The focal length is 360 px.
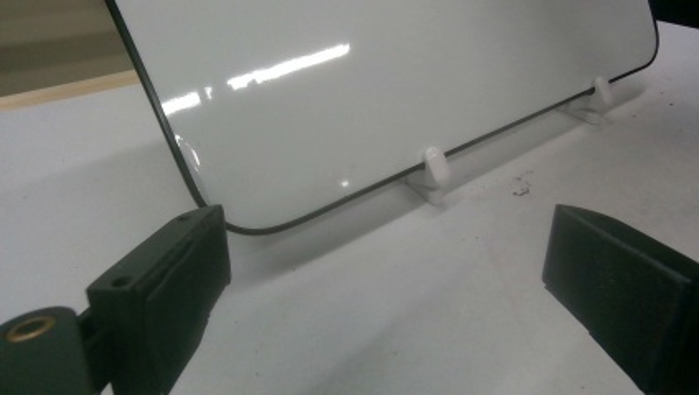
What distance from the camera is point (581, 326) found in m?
0.160

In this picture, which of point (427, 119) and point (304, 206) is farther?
point (427, 119)

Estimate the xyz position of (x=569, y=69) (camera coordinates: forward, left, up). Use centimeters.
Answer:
(25.6, -16.1, 9.2)

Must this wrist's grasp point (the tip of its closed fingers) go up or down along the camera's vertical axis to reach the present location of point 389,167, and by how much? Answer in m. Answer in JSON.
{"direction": "up", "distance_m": 0.023}

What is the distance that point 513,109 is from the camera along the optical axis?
0.232 metres

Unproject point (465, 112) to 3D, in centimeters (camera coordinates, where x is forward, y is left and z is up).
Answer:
(21.4, -7.1, 5.1)

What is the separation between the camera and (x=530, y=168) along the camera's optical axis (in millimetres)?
242

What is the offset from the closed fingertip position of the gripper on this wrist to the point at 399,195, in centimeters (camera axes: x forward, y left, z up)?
(11.1, -2.2, 0.8)

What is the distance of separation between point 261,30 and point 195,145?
0.205 feet

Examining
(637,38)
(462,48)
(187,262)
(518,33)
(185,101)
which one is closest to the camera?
(187,262)

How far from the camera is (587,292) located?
8.0cm

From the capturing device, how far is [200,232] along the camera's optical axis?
0.260 ft

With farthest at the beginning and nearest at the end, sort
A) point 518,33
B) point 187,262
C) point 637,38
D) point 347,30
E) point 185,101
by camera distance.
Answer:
point 637,38 → point 518,33 → point 347,30 → point 185,101 → point 187,262

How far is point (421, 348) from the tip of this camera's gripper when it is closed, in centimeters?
7.5

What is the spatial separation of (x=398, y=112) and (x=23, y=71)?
1.278 m

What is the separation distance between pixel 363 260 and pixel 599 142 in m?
0.208

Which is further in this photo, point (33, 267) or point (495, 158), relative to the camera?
point (495, 158)

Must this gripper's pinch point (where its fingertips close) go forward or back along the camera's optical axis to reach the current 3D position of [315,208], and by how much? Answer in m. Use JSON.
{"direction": "forward", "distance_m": 0.063}

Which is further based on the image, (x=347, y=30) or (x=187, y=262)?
(x=347, y=30)

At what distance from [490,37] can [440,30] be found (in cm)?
3.9

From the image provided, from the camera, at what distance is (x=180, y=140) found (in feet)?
0.499

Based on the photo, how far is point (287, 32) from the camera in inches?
6.75

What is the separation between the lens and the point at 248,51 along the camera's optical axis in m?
0.164

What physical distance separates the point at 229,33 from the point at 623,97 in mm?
336

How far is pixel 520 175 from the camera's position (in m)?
0.237

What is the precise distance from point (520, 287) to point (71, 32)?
130.7 centimetres

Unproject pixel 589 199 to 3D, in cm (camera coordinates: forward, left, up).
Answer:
(21.9, -14.9, -0.2)
